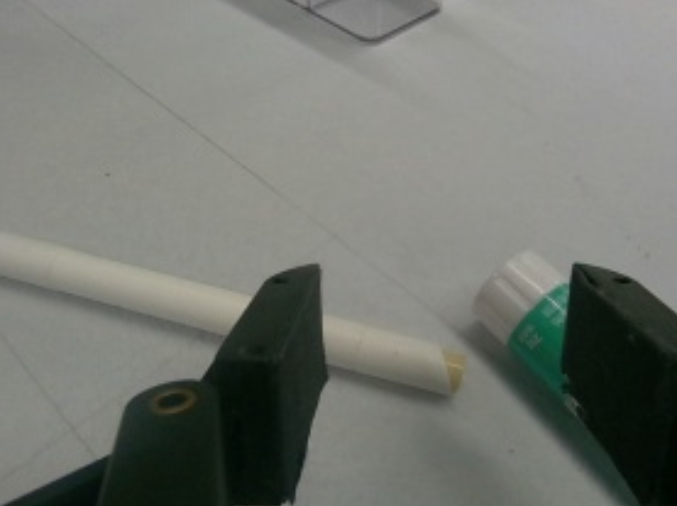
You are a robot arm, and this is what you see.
**Question:** If a curtain were drawn across the photo starting from the right edge, would the white cap near x=526, y=279 be hidden before the centre is?
**Answer:** yes

**Question:** To drag the white cap near x=526, y=279 away from the centre of the photo, which way should it be pulled, left or right?
**Answer:** right

